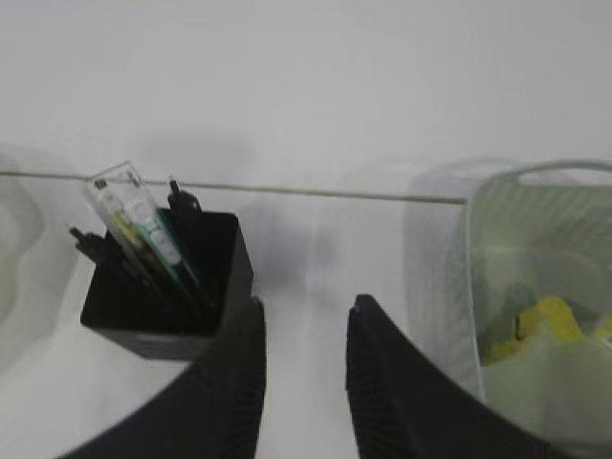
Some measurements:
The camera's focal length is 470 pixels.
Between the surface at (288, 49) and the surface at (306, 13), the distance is 5.3 centimeters.
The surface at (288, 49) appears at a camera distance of 47.1 centimeters.
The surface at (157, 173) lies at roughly 40.7 centimeters from the camera.
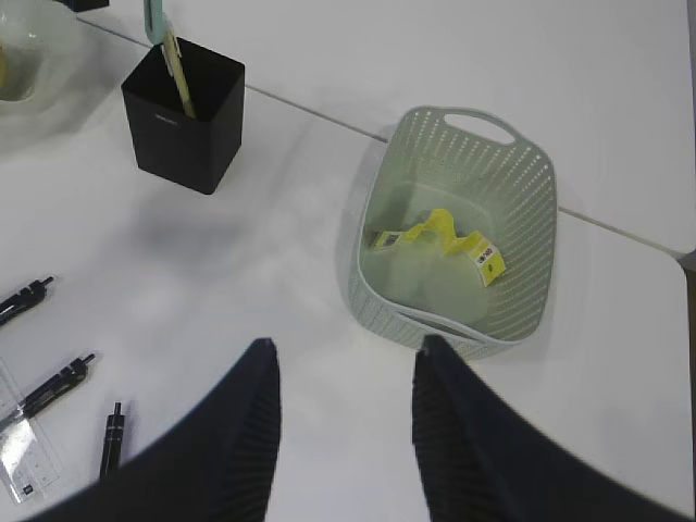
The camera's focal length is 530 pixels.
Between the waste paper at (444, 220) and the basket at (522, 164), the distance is 8.9 centimeters.
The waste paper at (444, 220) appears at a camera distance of 49.4 centimeters.
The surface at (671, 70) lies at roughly 72.7 centimeters from the camera.
